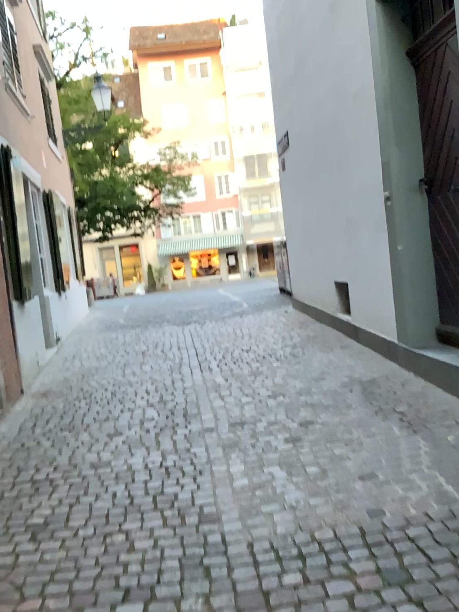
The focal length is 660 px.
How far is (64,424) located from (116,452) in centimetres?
92

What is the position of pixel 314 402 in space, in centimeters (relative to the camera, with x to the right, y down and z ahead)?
(59, 68, 464)

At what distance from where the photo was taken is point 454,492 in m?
2.98

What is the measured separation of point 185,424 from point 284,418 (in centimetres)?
71

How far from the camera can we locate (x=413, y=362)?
4.99 metres

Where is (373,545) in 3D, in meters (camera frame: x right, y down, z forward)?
(0.57, 0.94, 2.62)

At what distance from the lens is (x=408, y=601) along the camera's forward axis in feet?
7.30

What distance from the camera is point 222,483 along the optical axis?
345 cm

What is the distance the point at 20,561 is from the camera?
2.75 meters

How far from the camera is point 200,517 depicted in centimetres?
306

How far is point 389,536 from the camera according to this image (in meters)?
2.67

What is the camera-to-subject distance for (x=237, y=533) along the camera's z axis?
2871 millimetres

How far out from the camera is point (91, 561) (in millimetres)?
2715

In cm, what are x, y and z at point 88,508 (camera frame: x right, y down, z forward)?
(-70, 101, 327)

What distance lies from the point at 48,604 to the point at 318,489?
1375 millimetres
